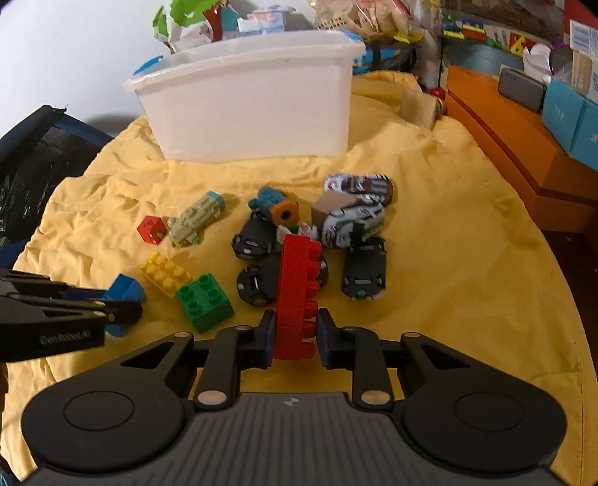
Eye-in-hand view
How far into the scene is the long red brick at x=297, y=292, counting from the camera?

13.7 centimetres

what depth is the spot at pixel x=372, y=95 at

42.9 centimetres

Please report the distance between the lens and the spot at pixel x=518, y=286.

17.3 centimetres

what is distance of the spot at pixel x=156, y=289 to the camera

21.5 centimetres

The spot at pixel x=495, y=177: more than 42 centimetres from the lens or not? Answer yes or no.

no

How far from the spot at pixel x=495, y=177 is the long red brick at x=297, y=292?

27.3 centimetres

